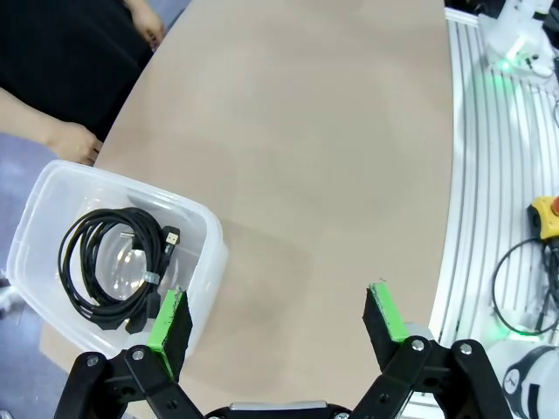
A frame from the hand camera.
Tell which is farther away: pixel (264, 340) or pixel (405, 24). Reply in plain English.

From the camera's viewpoint, the farther of pixel (264, 340) and pixel (405, 24) is pixel (405, 24).

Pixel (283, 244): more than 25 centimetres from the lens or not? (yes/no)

Yes

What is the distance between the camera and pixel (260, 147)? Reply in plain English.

In this image, the depth of pixel (260, 147) is roughly 47.2 centimetres.

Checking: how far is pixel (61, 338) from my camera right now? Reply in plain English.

In camera coordinates, pixel (61, 338) has a depth of 42.7 centimetres.

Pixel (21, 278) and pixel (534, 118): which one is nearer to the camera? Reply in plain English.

Looking at pixel (21, 278) and pixel (534, 118), the camera sits closer to pixel (21, 278).

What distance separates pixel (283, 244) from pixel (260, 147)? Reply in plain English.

The segment joining pixel (283, 244) and pixel (260, 147) has a length of 15.4 centimetres.

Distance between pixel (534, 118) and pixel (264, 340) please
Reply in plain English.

The actual distance between pixel (534, 118) and pixel (264, 340) is close to 78.0 centimetres.

